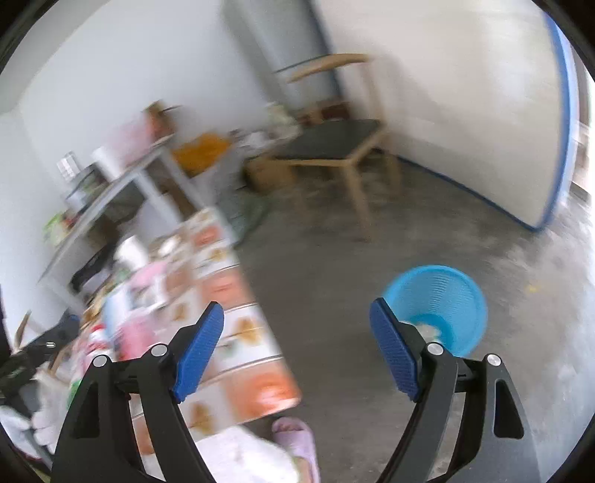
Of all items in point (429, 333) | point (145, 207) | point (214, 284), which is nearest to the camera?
point (214, 284)

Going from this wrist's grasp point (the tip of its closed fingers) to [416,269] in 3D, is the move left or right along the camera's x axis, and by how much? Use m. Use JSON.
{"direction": "right", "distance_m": 0.302}

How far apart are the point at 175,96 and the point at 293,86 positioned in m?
1.13

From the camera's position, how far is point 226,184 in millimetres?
1350

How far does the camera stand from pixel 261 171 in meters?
1.48

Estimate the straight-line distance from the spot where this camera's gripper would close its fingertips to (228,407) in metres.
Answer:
0.17

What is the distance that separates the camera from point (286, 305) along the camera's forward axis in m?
0.88

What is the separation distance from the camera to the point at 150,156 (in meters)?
0.99

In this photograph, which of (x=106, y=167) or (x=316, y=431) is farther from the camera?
(x=106, y=167)

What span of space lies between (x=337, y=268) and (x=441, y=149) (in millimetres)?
782

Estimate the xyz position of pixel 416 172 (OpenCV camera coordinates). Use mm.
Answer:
(687, -412, 1114)

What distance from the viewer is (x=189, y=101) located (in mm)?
1639

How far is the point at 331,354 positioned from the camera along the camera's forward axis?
2.186 feet

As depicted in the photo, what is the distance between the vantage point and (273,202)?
1.49m

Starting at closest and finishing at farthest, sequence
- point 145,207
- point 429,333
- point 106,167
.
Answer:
point 429,333 < point 106,167 < point 145,207

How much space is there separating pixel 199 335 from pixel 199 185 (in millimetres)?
1718

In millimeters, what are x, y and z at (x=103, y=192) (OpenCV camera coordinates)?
(-832, -230, 723)

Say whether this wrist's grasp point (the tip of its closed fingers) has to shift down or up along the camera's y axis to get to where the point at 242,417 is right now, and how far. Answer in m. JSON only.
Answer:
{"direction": "down", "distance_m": 0.144}

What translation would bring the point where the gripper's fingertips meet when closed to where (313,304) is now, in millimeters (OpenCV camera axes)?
(70, 184, 703)

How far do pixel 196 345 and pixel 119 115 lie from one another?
2.46m

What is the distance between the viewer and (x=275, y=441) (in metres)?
0.49

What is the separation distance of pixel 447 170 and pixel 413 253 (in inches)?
20.78

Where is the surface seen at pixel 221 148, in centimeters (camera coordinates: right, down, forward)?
(-59.1, -78.3, 167.2)

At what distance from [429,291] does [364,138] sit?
0.54 metres

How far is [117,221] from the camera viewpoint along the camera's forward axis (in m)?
1.81

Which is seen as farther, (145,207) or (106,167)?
(145,207)

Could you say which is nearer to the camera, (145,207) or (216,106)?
(145,207)
